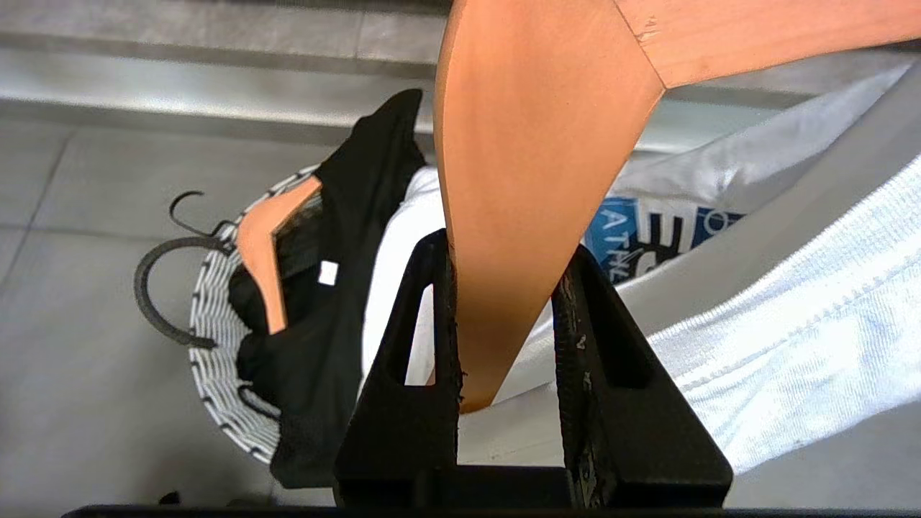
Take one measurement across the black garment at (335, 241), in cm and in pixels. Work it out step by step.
Actual size ≈ 40.6 cm
Opposite edges: (270, 468), (373, 114)
Apparent size = √((373 − 270)² + (468 − 114)²) = 369 px
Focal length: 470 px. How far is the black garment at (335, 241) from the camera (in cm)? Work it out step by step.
Distance from the camera = focal length × actual size / apparent size = 470 × 40.6 / 369 = 51.7 cm
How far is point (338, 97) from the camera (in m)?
0.836
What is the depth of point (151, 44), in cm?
71.9
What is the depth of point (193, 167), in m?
0.949
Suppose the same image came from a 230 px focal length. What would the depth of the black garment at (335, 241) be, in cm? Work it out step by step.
Distance from the camera = focal length × actual size / apparent size = 230 × 40.6 / 369 = 25.3 cm
